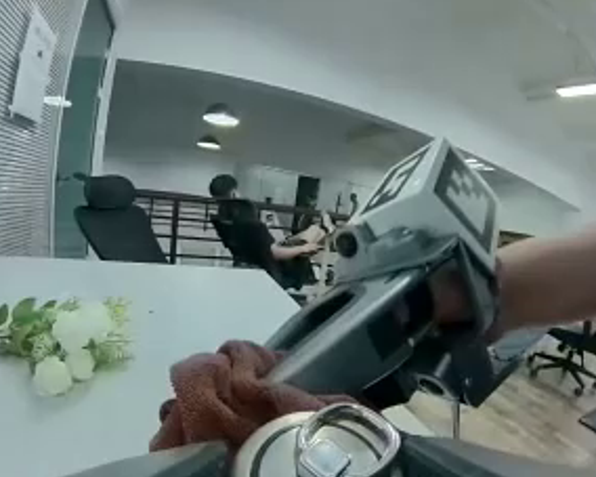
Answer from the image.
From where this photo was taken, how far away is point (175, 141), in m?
3.69 metres

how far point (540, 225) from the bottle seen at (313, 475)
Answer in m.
6.31 metres

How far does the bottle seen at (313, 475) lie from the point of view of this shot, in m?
0.06 metres

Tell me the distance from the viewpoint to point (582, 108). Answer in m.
3.92 metres

